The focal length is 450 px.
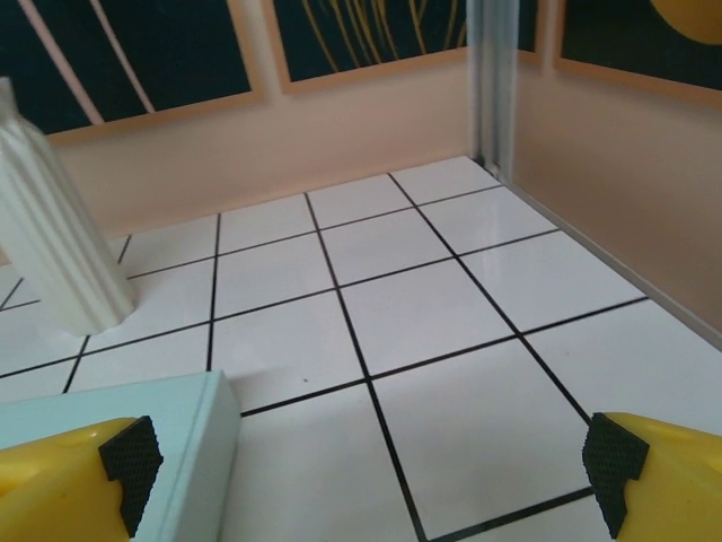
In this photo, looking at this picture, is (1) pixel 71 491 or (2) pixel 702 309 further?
(2) pixel 702 309

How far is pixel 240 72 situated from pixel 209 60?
0.03 meters

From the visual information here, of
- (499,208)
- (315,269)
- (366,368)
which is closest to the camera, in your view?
(366,368)

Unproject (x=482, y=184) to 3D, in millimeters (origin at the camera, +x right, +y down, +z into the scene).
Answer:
(127, -95, 465)

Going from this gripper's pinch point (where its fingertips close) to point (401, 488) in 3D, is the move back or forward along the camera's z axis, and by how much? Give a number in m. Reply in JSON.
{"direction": "forward", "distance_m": 0.119}

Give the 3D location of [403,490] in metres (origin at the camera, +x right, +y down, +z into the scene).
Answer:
(0.020, 0.102, 0.211)

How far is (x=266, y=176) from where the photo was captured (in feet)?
1.75

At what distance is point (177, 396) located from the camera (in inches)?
8.81

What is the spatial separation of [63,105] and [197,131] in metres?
0.13

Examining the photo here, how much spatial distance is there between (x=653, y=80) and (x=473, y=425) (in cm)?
28.7

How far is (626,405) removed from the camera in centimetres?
22.9

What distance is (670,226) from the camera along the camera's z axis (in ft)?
1.08

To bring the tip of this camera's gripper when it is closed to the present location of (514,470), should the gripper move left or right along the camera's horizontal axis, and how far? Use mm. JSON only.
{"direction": "right", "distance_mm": 71}

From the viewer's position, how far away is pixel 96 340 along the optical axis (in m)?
0.34

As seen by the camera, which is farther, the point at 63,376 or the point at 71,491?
the point at 63,376

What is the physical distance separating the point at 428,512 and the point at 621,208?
1.012 ft

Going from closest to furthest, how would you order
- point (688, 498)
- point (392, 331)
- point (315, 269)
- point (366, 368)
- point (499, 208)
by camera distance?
point (688, 498)
point (366, 368)
point (392, 331)
point (315, 269)
point (499, 208)

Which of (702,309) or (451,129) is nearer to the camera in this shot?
(702,309)

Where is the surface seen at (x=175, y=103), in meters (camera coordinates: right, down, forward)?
(-0.197, -0.183, 0.471)

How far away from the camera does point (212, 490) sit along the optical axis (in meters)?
0.21

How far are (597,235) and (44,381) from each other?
1.550ft

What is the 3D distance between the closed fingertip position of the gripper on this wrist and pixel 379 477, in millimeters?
141

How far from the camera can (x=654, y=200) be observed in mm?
340

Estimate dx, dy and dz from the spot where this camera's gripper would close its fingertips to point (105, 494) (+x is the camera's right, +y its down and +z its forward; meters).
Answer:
(-0.046, 0.003, -0.016)

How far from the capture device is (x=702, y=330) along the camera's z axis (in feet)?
0.92

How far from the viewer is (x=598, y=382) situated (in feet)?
0.80

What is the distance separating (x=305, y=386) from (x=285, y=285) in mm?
114
